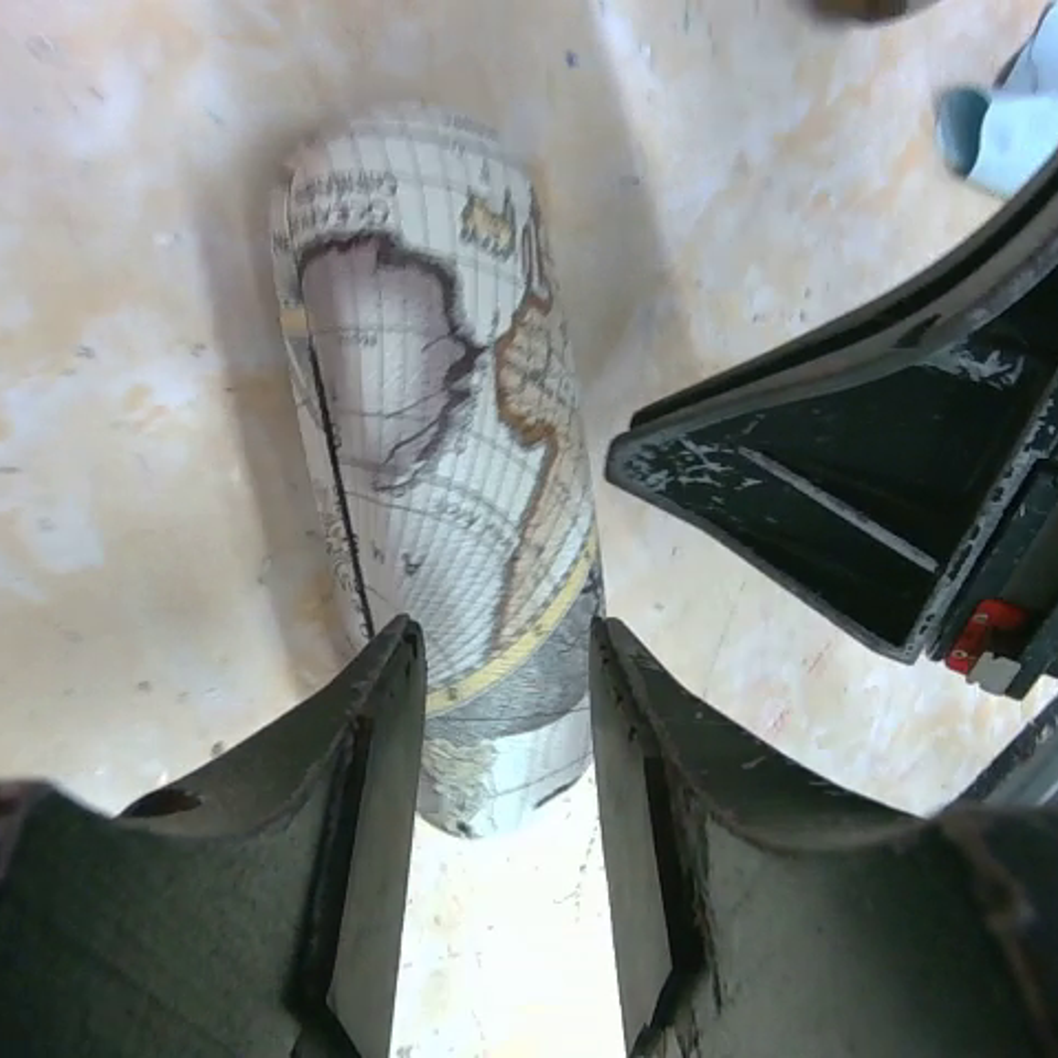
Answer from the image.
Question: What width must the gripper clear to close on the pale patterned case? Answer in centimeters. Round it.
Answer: Approx. 6cm

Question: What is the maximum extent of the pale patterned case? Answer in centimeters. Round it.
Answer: Approx. 15cm

